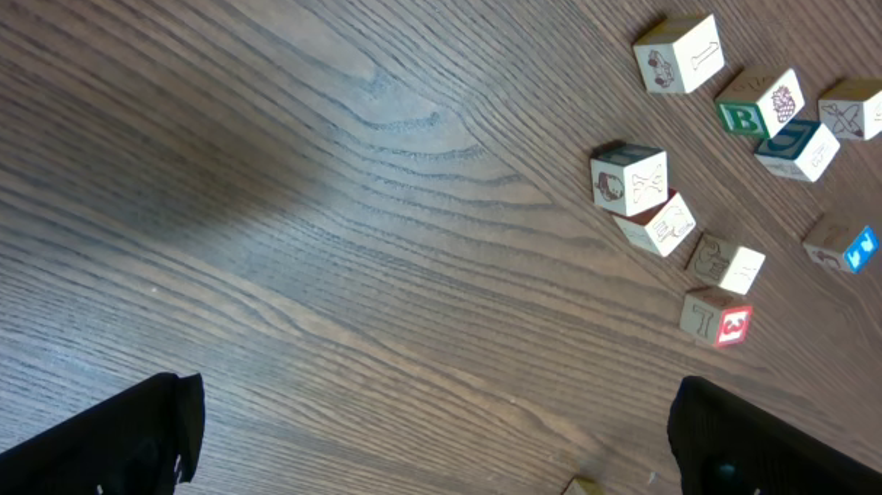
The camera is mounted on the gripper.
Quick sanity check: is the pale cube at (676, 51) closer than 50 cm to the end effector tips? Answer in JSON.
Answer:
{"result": true}
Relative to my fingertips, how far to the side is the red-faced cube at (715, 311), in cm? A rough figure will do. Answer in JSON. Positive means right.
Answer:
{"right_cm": 21}
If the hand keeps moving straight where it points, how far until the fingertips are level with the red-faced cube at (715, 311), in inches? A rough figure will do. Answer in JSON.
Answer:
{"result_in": 8}
